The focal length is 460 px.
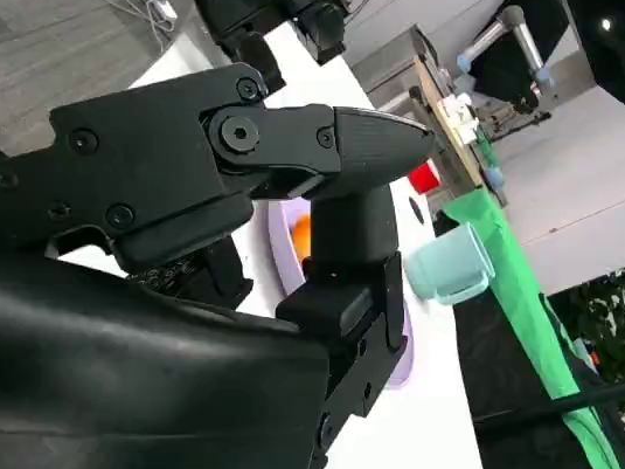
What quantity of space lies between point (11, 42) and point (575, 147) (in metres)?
2.777

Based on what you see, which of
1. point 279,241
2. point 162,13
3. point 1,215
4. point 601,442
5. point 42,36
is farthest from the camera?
point 162,13

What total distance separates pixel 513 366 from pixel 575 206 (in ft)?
6.213

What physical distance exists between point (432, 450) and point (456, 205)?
2.901 feet

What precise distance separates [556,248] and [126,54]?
7.290 feet

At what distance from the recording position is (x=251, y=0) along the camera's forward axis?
0.324 meters

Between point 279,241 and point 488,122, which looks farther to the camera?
point 488,122

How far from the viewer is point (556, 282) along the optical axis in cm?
254.0

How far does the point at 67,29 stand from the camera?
50.36 inches

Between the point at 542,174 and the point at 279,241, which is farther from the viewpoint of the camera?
the point at 542,174

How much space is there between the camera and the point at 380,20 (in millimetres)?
2789

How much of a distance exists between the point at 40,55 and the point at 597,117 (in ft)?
9.556

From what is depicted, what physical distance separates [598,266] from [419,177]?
2133 mm

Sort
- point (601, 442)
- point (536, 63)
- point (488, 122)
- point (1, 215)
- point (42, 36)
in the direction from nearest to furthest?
point (1, 215), point (601, 442), point (42, 36), point (536, 63), point (488, 122)

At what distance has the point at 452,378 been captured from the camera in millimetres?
549

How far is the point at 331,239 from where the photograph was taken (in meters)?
0.118

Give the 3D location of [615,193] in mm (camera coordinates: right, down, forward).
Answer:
(1565, -213, 2288)

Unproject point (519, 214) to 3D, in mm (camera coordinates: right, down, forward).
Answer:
(1189, -115, 2580)

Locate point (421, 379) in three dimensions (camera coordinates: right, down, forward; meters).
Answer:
(0.112, 0.149, 0.461)

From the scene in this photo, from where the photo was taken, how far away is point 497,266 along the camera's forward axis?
1.023 m

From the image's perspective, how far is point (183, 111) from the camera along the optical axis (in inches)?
2.98

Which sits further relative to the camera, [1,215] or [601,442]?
[601,442]

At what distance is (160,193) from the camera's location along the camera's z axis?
0.072 meters
